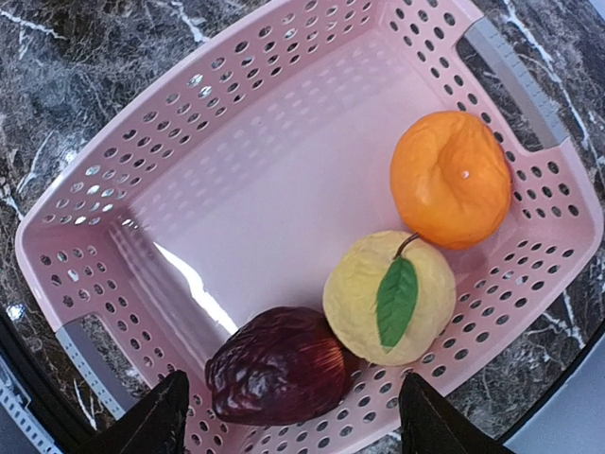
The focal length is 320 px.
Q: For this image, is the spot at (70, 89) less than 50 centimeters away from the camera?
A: Yes.
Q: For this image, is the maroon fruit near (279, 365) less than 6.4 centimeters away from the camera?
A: No.
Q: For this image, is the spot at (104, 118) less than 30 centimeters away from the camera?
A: Yes.
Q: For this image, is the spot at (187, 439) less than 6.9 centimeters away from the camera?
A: No.
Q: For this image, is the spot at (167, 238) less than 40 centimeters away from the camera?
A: Yes.
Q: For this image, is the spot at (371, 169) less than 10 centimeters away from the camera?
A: No.
